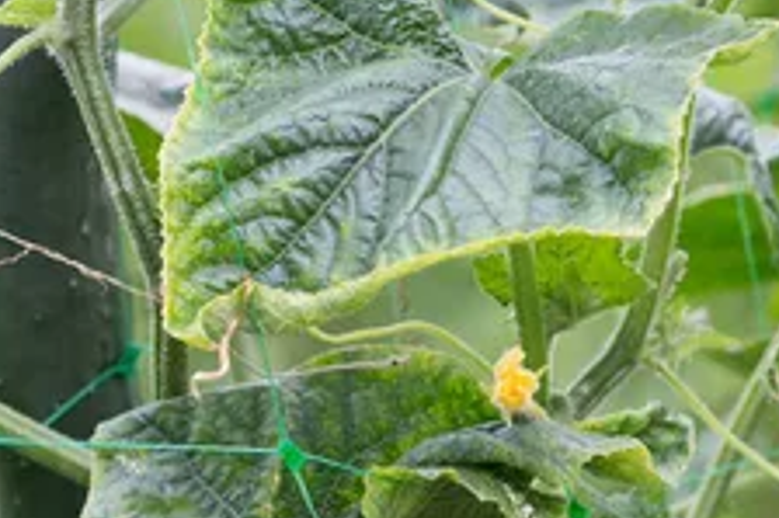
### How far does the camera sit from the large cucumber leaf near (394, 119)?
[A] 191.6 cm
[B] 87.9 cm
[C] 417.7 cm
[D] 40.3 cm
B

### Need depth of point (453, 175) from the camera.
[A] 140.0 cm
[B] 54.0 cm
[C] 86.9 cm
C

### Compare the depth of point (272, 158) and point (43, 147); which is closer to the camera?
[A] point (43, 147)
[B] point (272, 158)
B

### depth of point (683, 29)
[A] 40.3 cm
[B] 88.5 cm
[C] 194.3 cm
B

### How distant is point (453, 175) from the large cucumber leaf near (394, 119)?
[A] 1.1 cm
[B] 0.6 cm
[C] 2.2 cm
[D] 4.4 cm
C

